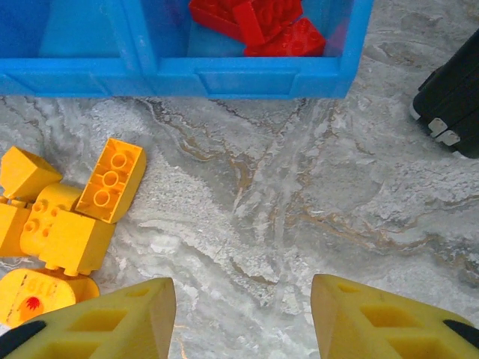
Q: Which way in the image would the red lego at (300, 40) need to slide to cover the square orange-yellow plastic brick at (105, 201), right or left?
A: Left
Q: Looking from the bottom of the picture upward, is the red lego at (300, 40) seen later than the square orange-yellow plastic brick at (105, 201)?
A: Yes
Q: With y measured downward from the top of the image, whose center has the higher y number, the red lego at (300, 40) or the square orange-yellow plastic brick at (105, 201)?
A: The square orange-yellow plastic brick
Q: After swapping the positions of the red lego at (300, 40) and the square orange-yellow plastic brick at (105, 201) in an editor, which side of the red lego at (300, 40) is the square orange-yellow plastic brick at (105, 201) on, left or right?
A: Right
